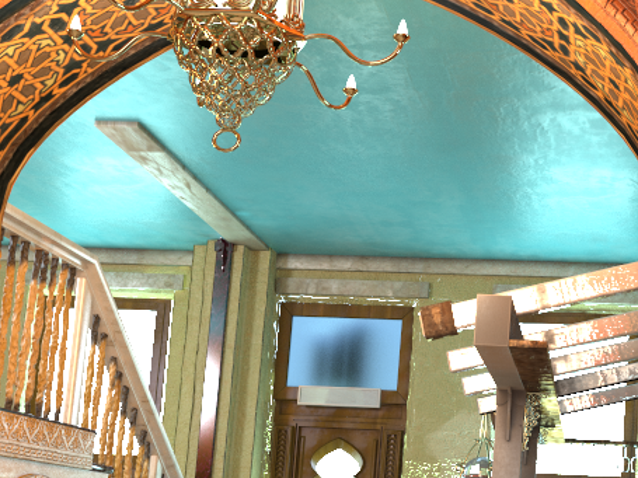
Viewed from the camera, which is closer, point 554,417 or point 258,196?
point 554,417

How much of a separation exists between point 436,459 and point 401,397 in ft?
2.66

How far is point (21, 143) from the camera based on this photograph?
686 centimetres

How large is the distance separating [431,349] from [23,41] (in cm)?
749

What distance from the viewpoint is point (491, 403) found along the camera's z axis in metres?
9.63

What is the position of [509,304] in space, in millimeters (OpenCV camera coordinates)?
(946, 322, 5893)

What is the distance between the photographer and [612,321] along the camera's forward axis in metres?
7.42

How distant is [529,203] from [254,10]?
6.82m

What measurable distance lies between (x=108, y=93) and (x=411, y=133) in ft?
7.27

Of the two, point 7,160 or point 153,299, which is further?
point 153,299

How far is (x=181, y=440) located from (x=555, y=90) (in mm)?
6465

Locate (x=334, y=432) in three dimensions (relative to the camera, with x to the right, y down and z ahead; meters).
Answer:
(0.19, 2.14, 13.19)

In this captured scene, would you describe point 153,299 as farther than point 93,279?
Yes

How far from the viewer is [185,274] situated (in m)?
13.8

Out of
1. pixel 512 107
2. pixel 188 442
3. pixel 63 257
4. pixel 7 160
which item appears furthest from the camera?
pixel 188 442

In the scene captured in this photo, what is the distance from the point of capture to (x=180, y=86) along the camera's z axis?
348 inches

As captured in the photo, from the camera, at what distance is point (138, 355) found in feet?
45.2

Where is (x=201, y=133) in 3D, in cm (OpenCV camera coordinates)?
(-91, -80, 981)

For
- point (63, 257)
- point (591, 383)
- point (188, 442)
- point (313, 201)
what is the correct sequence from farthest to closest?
point (188, 442) > point (313, 201) > point (591, 383) > point (63, 257)

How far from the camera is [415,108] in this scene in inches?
346

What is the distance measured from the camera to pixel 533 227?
11.6 m

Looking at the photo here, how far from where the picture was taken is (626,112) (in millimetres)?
5916

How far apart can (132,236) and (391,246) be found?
2.79 m
